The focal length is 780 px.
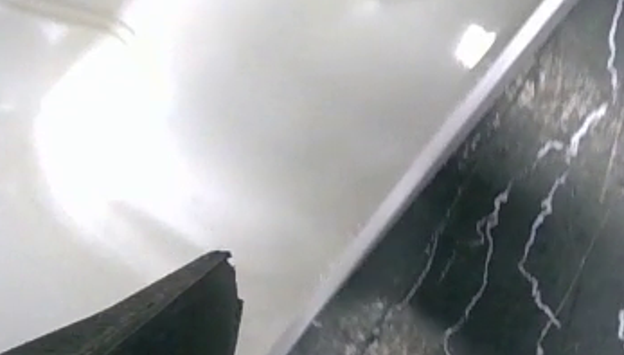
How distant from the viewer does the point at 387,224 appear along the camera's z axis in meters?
0.23

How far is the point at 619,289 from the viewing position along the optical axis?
0.698 feet

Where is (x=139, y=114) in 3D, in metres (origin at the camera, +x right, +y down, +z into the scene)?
(-0.049, -0.019, 0.240)

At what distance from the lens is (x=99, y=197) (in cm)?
24.4

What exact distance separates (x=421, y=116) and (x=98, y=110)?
9.5 centimetres

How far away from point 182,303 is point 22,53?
125 mm

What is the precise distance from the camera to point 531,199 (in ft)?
0.71

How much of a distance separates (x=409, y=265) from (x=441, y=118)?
44mm

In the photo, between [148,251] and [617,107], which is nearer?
[617,107]

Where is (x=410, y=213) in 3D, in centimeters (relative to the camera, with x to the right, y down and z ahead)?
(2.9, 1.0, 22.4)

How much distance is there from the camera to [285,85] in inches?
9.05

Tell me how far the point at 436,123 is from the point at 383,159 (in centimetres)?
1.8

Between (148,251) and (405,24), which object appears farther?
(148,251)

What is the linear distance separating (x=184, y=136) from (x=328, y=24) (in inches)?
2.09

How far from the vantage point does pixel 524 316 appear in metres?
0.22

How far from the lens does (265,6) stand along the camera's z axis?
9.05 inches

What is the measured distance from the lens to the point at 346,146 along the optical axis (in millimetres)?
227

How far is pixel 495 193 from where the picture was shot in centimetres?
21.9

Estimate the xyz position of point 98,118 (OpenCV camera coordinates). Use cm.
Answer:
(-6.1, -1.8, 24.2)

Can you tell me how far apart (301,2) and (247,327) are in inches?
3.76
